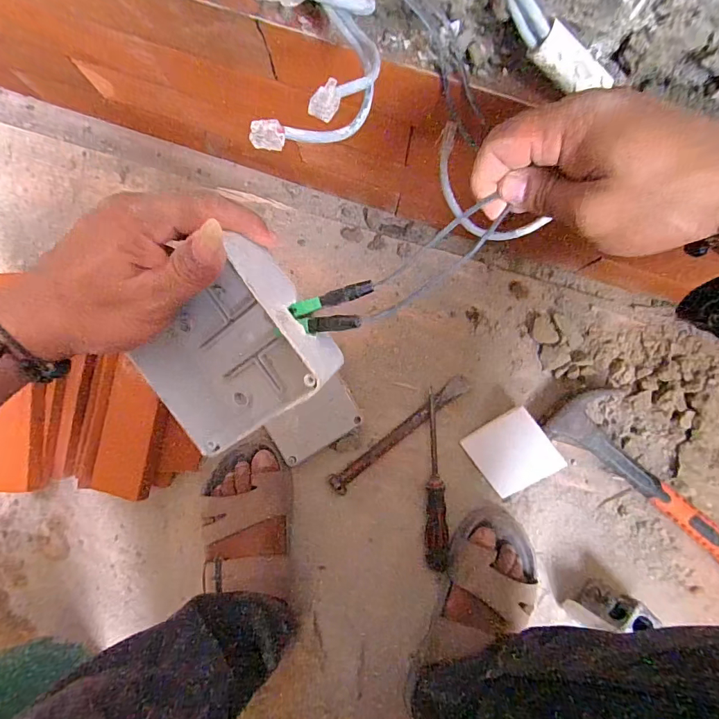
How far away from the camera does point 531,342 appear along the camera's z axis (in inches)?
19.44

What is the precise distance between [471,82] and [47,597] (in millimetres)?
693

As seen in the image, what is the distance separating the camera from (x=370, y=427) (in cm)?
49.4

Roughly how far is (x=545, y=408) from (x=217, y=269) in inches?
16.33

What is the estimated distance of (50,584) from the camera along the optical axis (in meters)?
0.497

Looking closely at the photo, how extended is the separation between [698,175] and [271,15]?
26.8cm

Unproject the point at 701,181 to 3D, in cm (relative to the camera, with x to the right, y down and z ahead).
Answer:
(14.2, -7.4, 16.9)

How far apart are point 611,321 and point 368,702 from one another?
54.7 cm

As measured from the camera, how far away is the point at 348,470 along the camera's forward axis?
0.492m

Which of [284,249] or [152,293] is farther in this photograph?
[284,249]

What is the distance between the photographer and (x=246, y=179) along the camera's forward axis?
0.517m

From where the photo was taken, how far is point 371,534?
0.497m

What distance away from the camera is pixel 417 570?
0.489 m

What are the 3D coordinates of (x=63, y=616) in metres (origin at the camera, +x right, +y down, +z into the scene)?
(-0.362, 0.314, 0.497)

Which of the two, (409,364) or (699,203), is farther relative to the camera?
(409,364)

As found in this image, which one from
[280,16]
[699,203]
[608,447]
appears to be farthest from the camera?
[608,447]

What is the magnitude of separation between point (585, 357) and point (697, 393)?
0.427ft

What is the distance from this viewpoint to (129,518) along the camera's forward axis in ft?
1.618

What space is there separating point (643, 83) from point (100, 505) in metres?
0.652

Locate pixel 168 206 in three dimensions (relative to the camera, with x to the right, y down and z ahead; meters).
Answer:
(-0.099, -0.079, 0.211)

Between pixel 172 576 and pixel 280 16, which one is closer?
pixel 280 16

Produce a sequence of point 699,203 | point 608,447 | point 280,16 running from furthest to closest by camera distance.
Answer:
point 608,447 → point 280,16 → point 699,203

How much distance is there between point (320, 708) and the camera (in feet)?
1.605
